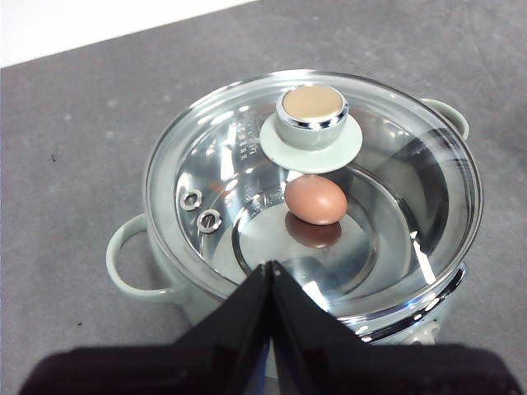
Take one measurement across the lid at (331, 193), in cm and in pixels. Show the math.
Actual span ≈ 23.5 cm
Opposite edges: (148, 166), (479, 215)
Span in pixels = √((479 − 148)² + (215 − 166)²) = 335 px
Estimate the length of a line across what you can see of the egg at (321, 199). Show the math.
Actual span ≈ 5.2 cm
Opposite edges: (285, 199), (346, 199)
Span in pixels = 346 − 285 = 61 px
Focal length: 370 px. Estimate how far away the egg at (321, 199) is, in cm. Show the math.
Depth = focal length × actual span ÷ span in pixels = 370 × 5.2 ÷ 61 = 31.5 cm
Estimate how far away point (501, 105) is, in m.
0.517
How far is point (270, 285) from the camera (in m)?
0.110
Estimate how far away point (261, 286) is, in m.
0.107
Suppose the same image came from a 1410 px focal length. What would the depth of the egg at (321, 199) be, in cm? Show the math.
Depth = focal length × actual span ÷ span in pixels = 1410 × 5.2 ÷ 61 = 120.2 cm
